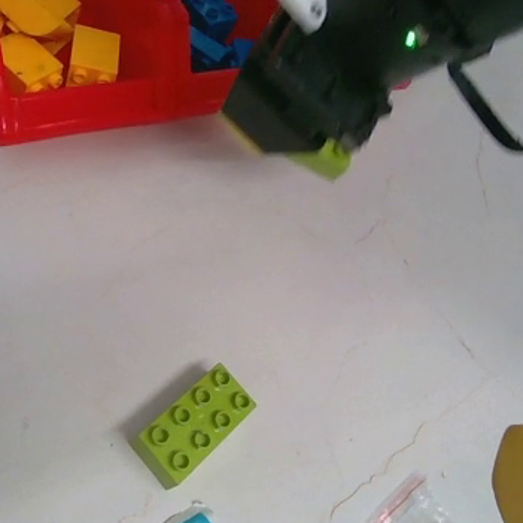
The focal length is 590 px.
[request] Can you tell whether the green brick located at [188, 431] is farther from the camera or closer to it than the blue lego located at [212, 14]?
[reply] closer
[request] Starting from the green brick located at [188, 431], which way in the image do you go to reach the blue lego located at [212, 14]: up or down?
[reply] up
[request] Fingers open to 0.7 in. Is the green brick located at [188, 431] narrow enough for them?
[reply] no
